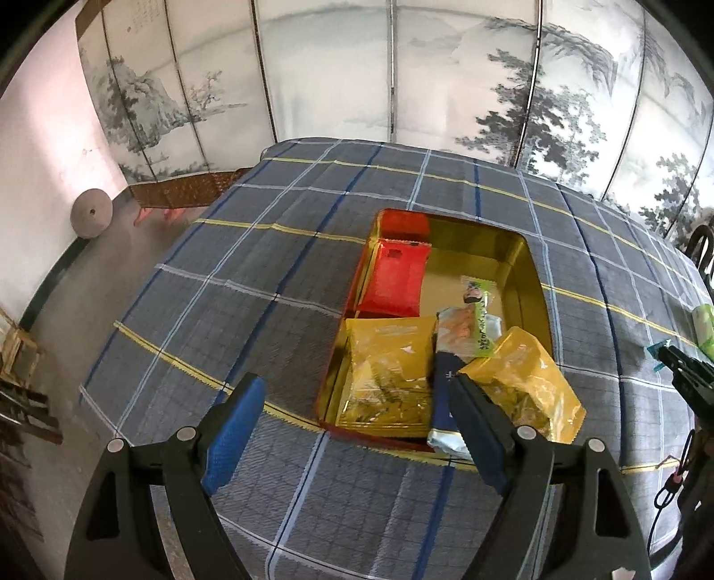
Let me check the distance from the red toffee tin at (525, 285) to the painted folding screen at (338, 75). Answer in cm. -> 99.3
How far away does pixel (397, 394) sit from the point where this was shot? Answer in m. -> 0.178
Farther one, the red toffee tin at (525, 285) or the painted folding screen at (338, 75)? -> painted folding screen
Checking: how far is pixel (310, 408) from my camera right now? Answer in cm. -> 21.5
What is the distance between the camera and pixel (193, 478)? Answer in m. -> 0.051
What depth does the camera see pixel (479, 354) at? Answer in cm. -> 16.9
